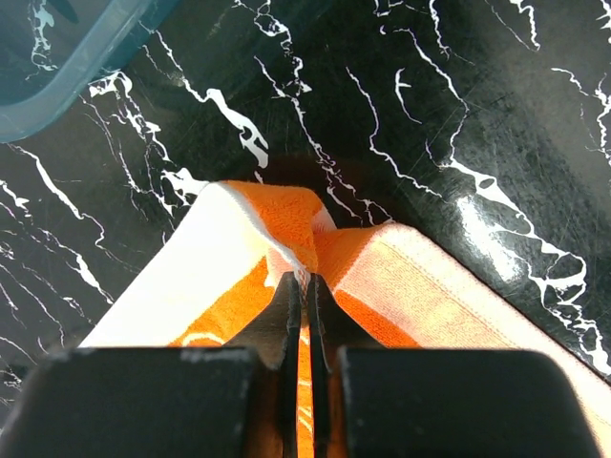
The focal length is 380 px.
Query: Which one is farther, camera-wise: the surface at (579, 82) or the surface at (451, 268)?
Result: The surface at (451, 268)
Query: The surface at (523, 146): more than 30 centimeters from the lens or not? (Y/N)
Result: N
Query: What is the depth value of the surface at (359, 229)? In cm, please.
Result: Approx. 21.3 centimeters
Query: Along the viewing direction, how far away is the surface at (315, 123)? In cm, please.
Result: Approx. 19.8 centimeters
Query: Given 13 centimeters, is the surface at (156, 45) nearer the camera than that? (Y/N)
Result: N
Query: What's the depth to the surface at (64, 25)? In cm, please.
Result: Approx. 21.3 centimeters
